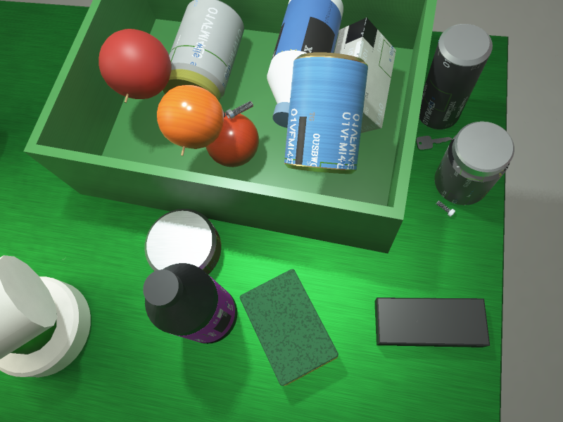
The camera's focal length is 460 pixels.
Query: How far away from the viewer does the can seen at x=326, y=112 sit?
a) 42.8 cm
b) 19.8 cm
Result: a)
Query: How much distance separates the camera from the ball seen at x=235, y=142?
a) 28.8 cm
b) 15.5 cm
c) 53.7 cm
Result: c)
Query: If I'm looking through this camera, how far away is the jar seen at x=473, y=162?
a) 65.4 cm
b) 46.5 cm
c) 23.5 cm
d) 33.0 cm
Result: b)
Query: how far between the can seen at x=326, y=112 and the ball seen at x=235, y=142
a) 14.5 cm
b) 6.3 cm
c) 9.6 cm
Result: a)
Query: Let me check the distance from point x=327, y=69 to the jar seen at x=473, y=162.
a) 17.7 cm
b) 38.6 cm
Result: a)
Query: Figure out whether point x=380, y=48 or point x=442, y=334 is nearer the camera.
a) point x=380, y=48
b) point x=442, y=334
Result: b)
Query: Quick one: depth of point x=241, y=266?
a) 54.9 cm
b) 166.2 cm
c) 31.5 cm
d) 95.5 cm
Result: a)
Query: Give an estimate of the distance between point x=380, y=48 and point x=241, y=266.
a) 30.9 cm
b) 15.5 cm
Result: a)
